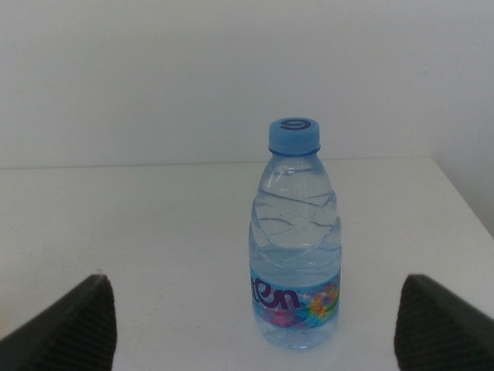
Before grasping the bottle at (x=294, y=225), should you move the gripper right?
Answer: yep
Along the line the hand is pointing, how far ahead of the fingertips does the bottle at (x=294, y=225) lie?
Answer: about 172 millimetres
